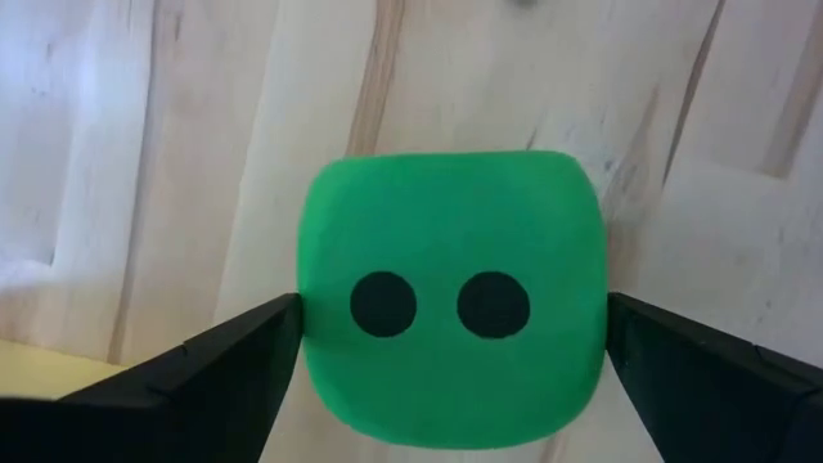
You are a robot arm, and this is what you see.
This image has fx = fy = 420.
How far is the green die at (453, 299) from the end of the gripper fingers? 0.8 centimeters
